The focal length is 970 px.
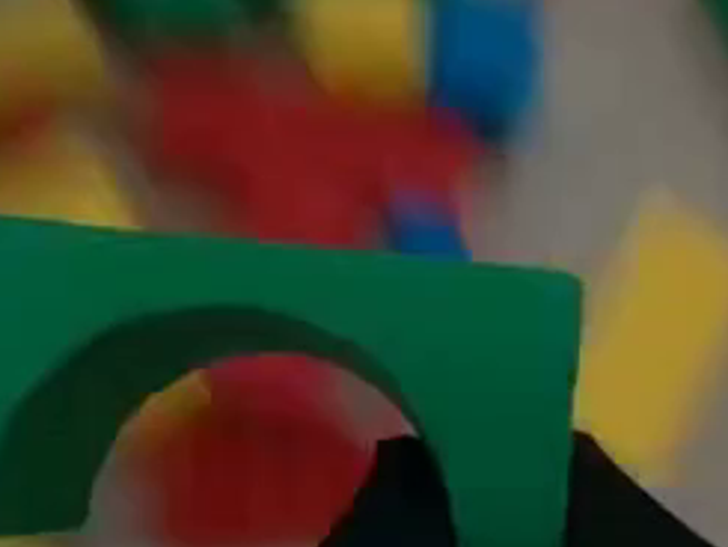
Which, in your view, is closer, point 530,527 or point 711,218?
point 530,527

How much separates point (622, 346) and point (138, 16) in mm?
154

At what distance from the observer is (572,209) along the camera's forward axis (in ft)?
0.915

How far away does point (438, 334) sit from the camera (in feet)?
0.290

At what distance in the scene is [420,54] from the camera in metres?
0.258

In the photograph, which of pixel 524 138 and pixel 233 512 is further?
pixel 524 138

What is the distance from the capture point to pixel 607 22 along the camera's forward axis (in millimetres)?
301

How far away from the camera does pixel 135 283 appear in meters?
0.092

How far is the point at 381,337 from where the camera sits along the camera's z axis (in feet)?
0.292

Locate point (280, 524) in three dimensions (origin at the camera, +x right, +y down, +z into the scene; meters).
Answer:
(-0.020, 0.059, 0.226)

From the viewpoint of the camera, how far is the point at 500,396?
0.087 metres

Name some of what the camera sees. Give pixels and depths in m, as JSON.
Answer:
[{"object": "green arch block", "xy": [248, 277], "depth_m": 0.091}]

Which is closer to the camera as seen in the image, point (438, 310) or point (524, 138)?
point (438, 310)

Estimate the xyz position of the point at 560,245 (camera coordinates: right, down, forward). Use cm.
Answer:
(5.6, -0.8, 27.5)

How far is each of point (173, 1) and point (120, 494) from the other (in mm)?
130

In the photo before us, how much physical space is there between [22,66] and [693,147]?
19.1 centimetres

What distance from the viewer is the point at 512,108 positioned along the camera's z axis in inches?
10.36
